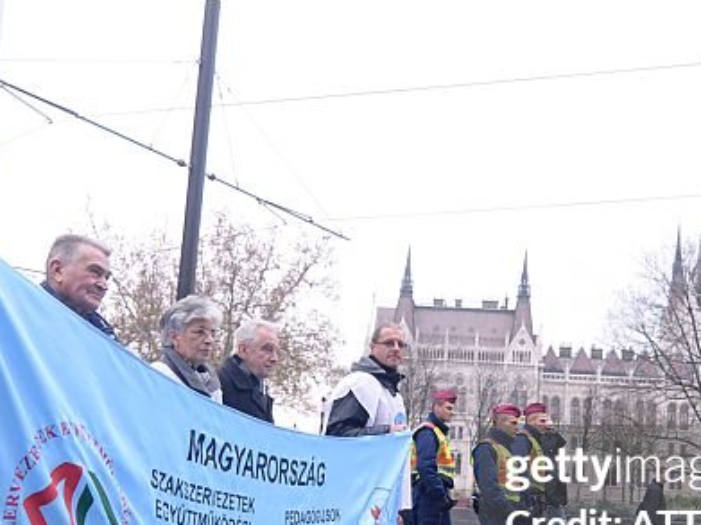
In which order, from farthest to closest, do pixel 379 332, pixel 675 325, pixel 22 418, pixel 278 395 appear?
pixel 675 325, pixel 278 395, pixel 379 332, pixel 22 418

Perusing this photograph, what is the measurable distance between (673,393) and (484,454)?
4615 cm

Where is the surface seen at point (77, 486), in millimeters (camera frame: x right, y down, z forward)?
(-859, 706, 3604)

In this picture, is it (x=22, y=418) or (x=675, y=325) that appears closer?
(x=22, y=418)

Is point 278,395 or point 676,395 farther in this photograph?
point 676,395

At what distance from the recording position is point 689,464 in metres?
28.7

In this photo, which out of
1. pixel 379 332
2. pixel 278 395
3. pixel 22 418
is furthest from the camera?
pixel 278 395

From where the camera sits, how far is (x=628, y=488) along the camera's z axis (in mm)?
34311

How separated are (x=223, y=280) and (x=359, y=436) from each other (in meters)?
30.5

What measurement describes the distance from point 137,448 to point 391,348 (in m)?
3.59

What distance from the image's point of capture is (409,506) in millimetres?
7417

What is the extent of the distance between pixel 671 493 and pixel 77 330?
1385 inches

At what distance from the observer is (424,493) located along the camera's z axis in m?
10.3

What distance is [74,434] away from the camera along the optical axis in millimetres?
3640

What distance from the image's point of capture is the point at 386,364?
7456mm

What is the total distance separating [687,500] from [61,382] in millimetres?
30811

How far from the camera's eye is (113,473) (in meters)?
3.84

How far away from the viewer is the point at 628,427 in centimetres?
4798

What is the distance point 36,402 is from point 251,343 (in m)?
2.91

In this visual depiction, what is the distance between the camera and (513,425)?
1103 cm

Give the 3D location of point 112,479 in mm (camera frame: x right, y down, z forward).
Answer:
(-795, 723, 3817)

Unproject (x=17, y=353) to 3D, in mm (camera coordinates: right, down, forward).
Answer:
(-995, 273, 3428)
